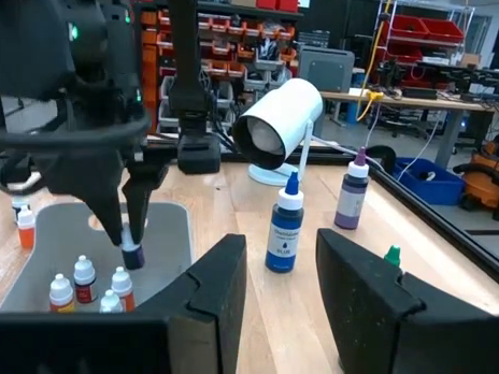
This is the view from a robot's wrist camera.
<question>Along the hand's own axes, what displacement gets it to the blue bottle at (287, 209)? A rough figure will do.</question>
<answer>1 in to the right, 4 in down, 9 in forward</answer>
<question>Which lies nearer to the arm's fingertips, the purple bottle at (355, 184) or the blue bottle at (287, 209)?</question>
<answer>The blue bottle</answer>
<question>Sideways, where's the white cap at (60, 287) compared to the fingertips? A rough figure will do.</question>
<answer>7 in to the left</answer>
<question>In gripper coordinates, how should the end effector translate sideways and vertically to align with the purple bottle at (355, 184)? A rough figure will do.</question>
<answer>5 in to the right, 4 in down</answer>
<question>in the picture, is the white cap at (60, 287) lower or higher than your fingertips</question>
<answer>Lower</answer>
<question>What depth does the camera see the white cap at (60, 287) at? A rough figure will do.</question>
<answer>11 in</answer>
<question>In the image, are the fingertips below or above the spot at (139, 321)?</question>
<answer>Above</answer>
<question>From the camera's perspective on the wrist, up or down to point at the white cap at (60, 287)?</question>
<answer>Down</answer>
